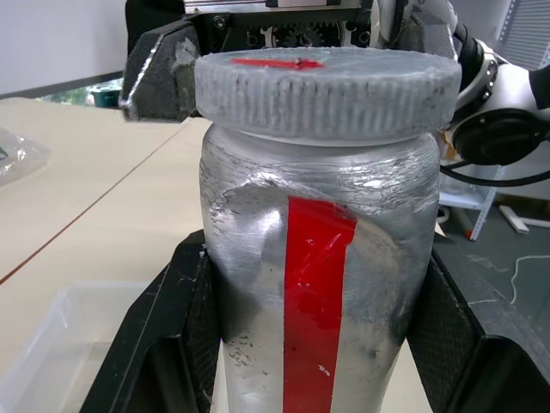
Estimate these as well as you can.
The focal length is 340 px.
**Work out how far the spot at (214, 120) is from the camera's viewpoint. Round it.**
Approx. 6 cm

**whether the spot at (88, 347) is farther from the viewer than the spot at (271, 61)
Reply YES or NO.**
YES

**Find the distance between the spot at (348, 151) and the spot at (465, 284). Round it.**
Approx. 3 cm

